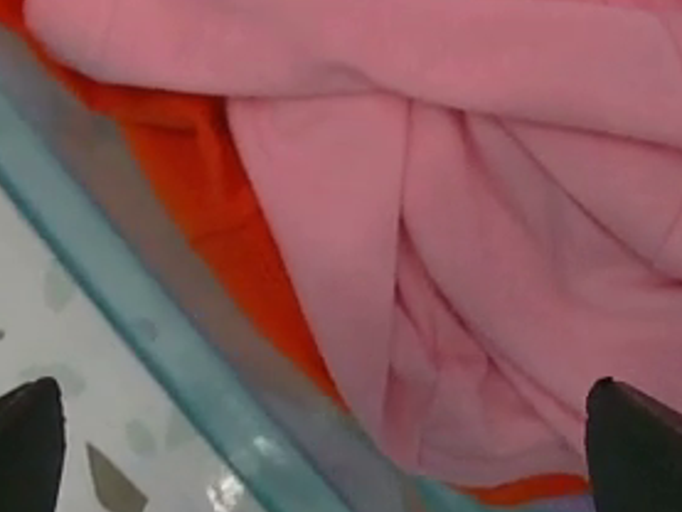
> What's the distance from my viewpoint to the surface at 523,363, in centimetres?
From where the picture was taken, the surface at 523,363 is about 22.9 centimeters away.
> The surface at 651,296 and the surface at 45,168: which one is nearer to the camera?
Checking the surface at 651,296 against the surface at 45,168, the one with less depth is the surface at 651,296.
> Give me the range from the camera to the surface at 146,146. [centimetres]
From the lens, the surface at 146,146 is about 24.9 centimeters away.
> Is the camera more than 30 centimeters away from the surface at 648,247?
no
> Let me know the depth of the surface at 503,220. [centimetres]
The surface at 503,220 appears at a camera distance of 22.9 centimeters.
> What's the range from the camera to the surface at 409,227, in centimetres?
From the lens, the surface at 409,227 is about 23.2 centimeters away.
